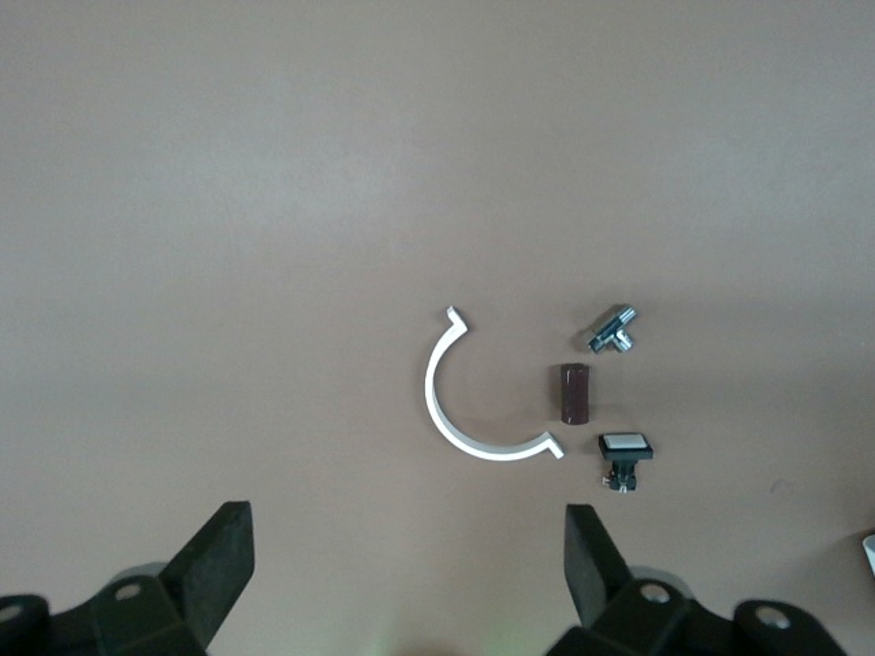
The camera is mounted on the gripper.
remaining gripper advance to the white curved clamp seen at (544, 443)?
Roughly 40.1 cm ahead of the tips.
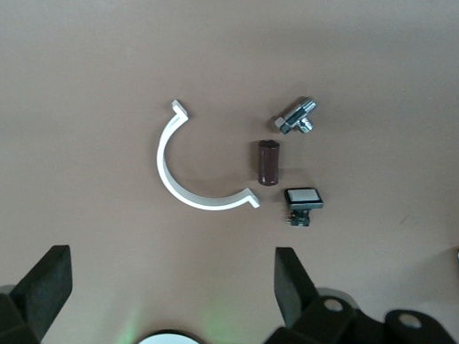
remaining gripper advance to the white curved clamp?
Roughly 35.4 cm ahead of the tips.
